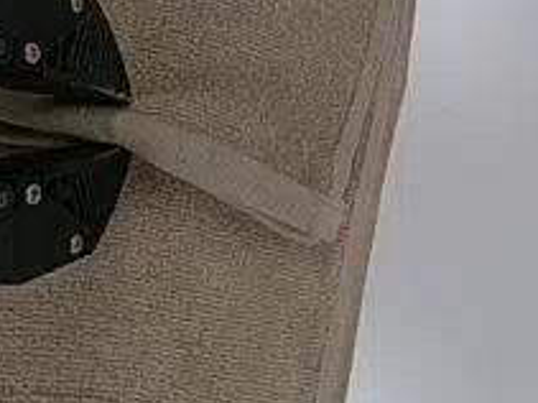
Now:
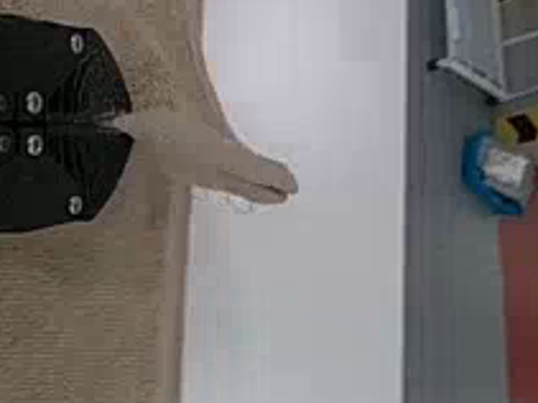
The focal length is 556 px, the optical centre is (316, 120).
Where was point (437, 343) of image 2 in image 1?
out of view
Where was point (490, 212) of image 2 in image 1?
out of view
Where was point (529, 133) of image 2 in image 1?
out of view
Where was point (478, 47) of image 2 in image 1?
out of view
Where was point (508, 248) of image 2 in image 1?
out of view
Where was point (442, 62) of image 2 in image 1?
out of view
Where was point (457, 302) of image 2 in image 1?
out of view
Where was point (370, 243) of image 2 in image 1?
out of view
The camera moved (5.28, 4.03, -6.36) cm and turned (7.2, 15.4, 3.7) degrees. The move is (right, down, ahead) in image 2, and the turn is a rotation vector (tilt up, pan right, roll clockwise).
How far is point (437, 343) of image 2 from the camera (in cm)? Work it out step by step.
Same point in image 1: out of view, so can't triangulate
Estimated depth: about 168.1 cm
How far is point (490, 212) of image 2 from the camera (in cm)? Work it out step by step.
Same point in image 1: out of view, so can't triangulate
Estimated depth: about 207.0 cm
